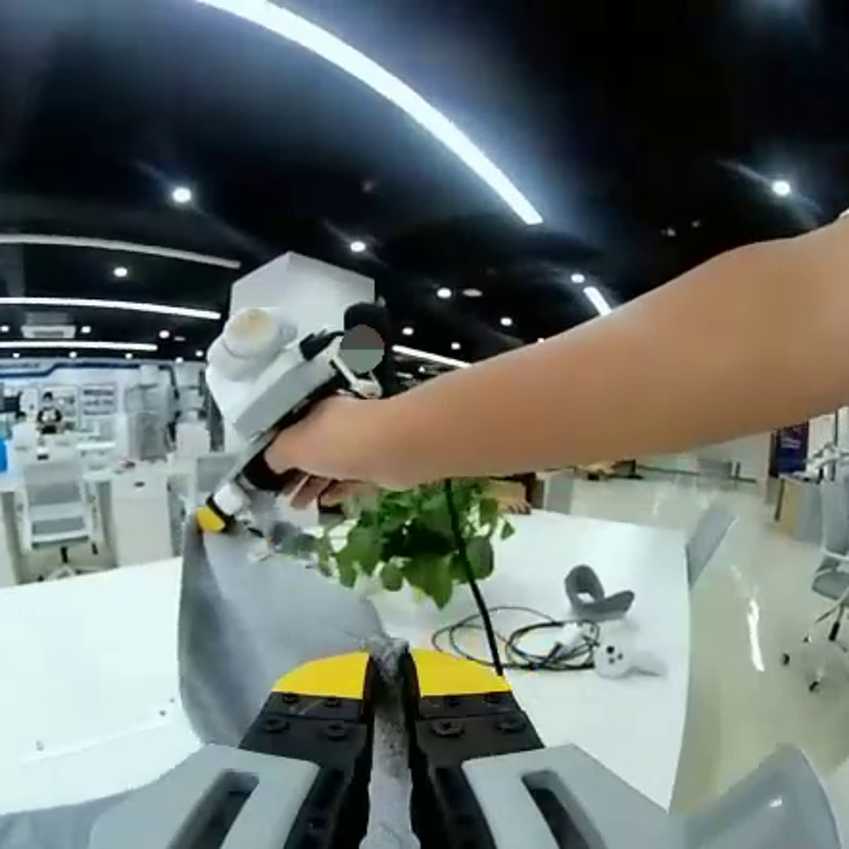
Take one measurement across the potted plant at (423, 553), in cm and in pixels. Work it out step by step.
Real size ≈ 22.6 cm
Edges: (383, 495), (451, 595)
Size in the image = sqrt((451 - 383)^2 + (595 - 495)^2) = 121 px
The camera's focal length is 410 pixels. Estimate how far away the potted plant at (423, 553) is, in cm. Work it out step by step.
Depth = focal length * real size / size in the image = 410 * 22.6 / 121 = 76.6 cm
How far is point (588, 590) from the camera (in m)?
0.821
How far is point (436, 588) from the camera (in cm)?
72.3
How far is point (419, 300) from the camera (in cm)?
454.6
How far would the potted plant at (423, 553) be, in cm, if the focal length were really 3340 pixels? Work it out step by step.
Depth = focal length * real size / size in the image = 3340 * 22.6 / 121 = 623.8 cm
